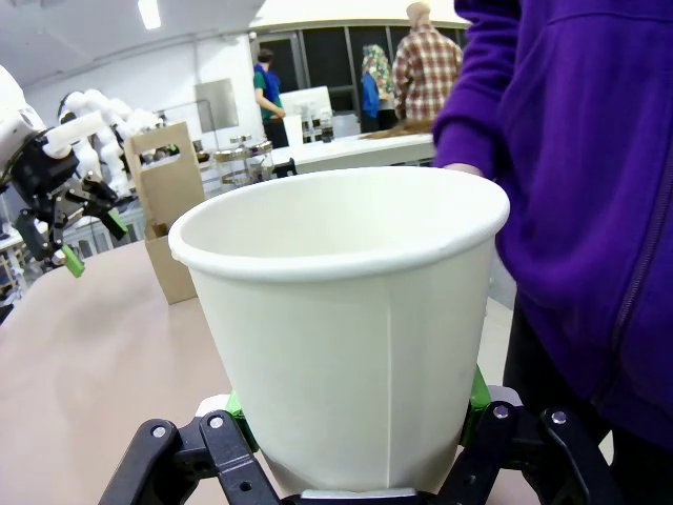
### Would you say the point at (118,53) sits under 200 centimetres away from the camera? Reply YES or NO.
NO

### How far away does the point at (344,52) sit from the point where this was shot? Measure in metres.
6.004 metres

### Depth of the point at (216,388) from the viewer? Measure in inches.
12.1 inches

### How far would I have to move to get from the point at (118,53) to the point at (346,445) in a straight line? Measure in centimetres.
677.2 centimetres

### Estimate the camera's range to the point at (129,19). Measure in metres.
3.461 metres

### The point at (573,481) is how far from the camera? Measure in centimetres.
6.8 centimetres

